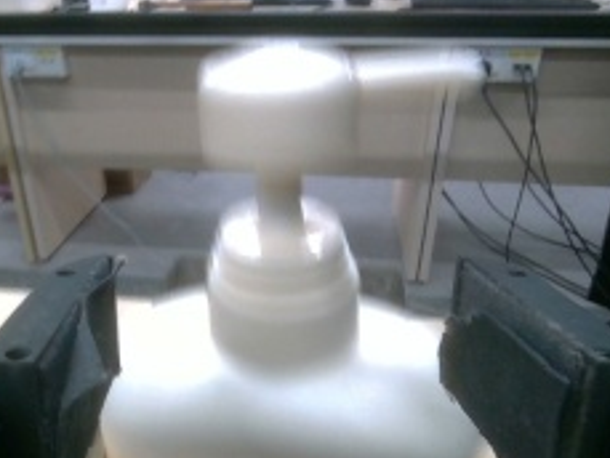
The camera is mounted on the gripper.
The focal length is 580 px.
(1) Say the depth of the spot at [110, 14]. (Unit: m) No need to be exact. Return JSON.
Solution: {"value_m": 1.04}
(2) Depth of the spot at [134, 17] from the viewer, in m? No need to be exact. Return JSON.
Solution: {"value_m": 1.05}
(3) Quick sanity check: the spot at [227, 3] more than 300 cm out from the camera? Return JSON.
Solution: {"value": false}
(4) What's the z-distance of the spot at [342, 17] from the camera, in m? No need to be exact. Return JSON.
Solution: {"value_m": 1.06}
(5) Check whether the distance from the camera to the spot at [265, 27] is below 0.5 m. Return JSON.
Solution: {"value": false}
